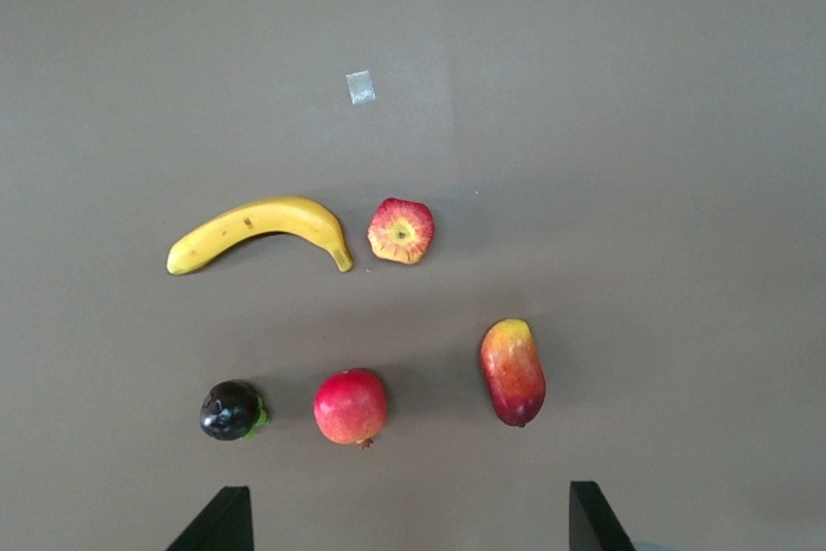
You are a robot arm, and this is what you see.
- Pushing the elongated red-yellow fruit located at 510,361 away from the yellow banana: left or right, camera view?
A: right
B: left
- A
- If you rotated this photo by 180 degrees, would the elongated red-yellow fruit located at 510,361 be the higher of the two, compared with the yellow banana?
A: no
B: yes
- B
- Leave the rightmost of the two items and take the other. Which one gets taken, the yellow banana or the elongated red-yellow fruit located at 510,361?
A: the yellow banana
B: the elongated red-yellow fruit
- A
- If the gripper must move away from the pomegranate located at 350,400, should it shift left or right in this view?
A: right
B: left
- A
